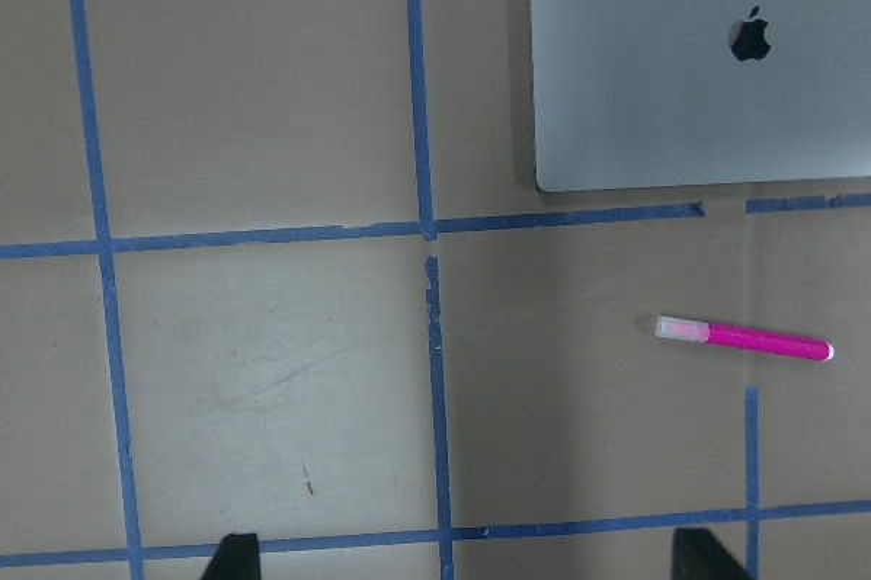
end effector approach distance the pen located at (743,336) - 13.3in
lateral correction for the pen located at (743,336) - Right
